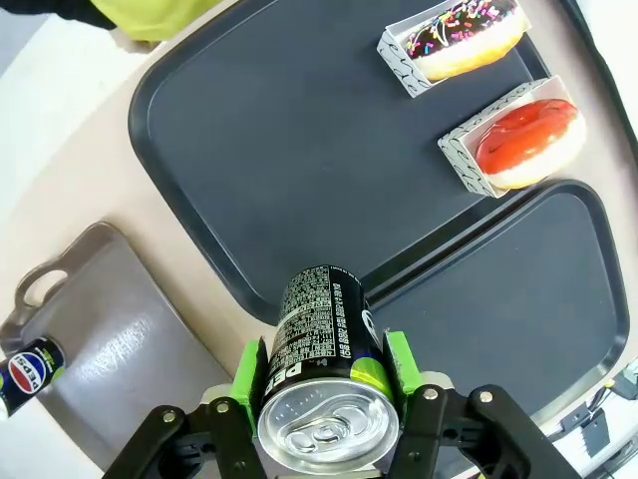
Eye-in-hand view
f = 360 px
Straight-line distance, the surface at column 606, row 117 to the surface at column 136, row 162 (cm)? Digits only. 45.8
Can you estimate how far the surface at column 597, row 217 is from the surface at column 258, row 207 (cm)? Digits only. 33.1
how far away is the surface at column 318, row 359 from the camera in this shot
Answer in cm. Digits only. 11.3
